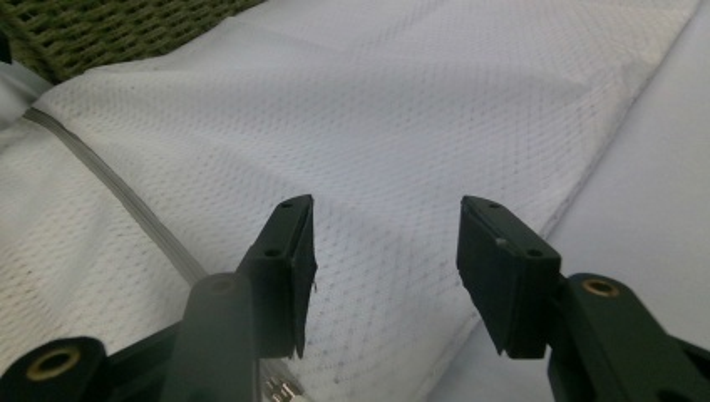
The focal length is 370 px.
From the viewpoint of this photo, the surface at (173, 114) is 269 mm away.
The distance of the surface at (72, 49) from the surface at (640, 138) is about 422 mm.
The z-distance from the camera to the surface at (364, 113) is 240 mm.
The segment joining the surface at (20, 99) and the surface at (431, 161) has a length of 408 mm.
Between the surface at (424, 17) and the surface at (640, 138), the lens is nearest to the surface at (640, 138).
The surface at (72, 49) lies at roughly 311 mm from the camera.
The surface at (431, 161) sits 202 mm from the camera.
